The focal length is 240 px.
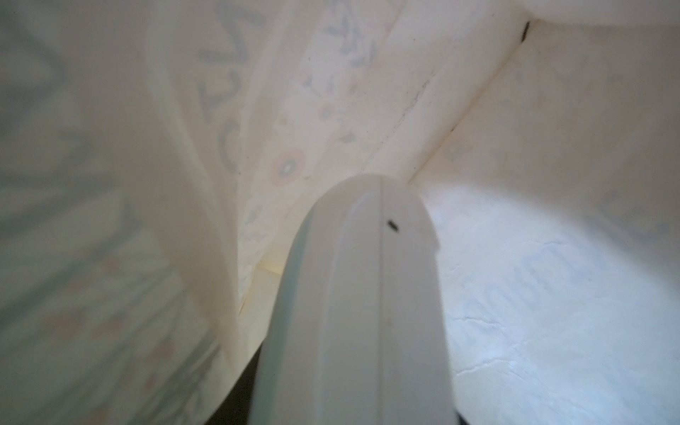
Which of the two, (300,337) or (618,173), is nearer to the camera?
(300,337)

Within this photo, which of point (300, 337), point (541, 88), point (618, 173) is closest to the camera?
point (300, 337)

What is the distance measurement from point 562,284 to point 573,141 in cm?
10.6

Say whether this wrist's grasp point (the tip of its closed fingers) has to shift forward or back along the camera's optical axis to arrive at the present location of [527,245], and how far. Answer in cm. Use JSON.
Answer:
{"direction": "forward", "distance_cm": 10.6}

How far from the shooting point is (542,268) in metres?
0.194

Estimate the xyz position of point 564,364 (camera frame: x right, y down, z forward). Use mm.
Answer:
(172, 111, 180)

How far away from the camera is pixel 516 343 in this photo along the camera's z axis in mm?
200

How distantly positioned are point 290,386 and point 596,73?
0.282 m

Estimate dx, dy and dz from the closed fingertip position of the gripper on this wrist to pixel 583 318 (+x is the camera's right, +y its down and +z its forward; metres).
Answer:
(0.181, 0.025, 0.080)

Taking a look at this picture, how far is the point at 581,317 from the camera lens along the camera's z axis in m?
0.176

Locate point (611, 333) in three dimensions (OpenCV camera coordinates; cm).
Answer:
(19.1, 8.2, 16.5)

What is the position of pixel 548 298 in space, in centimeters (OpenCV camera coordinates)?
(16.9, 6.7, 19.0)

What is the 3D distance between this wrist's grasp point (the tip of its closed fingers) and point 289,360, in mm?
44

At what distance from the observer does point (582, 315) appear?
17.6cm

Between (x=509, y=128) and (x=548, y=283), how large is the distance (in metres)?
0.128

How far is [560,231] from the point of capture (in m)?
0.188

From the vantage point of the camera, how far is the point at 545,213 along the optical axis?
0.642 feet

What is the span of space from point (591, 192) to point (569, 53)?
109mm

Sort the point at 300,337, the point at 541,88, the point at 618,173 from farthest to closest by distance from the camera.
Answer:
the point at 541,88
the point at 618,173
the point at 300,337

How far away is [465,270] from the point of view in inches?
9.15

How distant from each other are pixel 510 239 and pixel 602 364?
3.71 inches

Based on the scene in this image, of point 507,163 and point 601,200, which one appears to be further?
point 507,163

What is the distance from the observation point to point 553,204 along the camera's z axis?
0.193 meters

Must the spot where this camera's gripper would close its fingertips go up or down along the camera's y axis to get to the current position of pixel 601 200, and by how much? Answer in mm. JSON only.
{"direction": "up", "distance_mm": 56}

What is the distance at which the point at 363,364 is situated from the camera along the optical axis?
0.061 m

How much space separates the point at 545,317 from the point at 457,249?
8.0 centimetres
